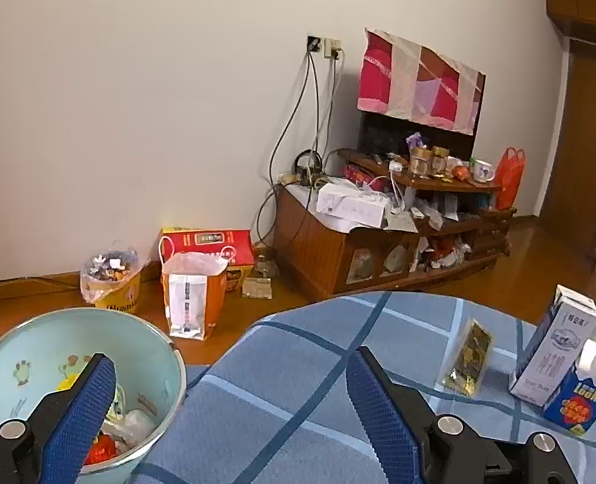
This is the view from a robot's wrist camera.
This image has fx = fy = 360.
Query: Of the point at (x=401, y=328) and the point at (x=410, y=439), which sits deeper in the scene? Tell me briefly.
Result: Probably the point at (x=401, y=328).
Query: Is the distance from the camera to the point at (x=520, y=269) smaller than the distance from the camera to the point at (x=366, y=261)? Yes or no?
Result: No
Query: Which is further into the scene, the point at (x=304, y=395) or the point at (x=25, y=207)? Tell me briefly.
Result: I think the point at (x=25, y=207).
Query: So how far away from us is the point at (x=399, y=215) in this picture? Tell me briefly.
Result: It's about 138.7 centimetres away.
